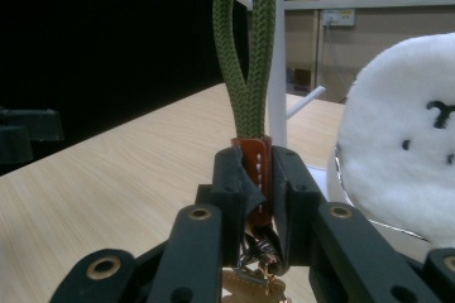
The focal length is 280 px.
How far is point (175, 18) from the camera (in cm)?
110.1
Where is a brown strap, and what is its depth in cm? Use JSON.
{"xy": [254, 148], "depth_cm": 9.5}
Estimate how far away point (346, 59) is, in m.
1.561
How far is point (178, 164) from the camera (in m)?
0.395
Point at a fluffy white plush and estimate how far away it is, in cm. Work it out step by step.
Position in the image: (420, 154)
Opposite edges: (418, 38), (418, 232)
Span in pixels = 232 - 38 = 194 px
Physical span ≈ 12.4 cm
Depth = focal length · physical span / span in pixels = 280 · 12.4 / 194 = 17.9 cm
